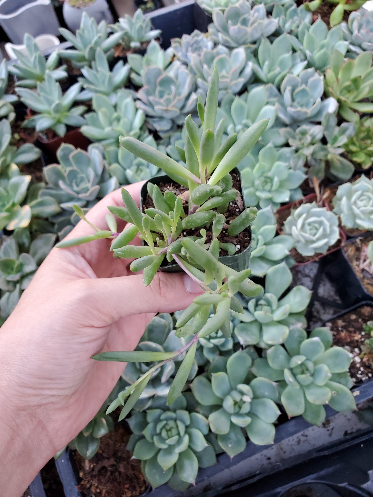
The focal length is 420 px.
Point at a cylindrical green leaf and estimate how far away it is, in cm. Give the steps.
Pixel: (242, 221)
Edge pixels: (229, 234), (256, 208)
Size in the image = √((256 − 229)² + (234 − 208)²) = 37 px
Real size ≈ 1.9 cm
Depth = focal length × real size / size in the image = 420 × 1.9 / 37 = 21.6 cm
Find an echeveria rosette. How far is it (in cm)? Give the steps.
Pixel: (238, 405)
Edge pixels: (223, 371), (256, 443)
Size in the image = √((256 − 223)² + (443 − 371)²) = 79 px
Real size ≈ 5.7 cm
Depth = focal length × real size / size in the image = 420 × 5.7 / 79 = 30.3 cm
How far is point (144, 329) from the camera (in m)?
0.33
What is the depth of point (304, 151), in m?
0.38
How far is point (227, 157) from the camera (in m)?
0.20
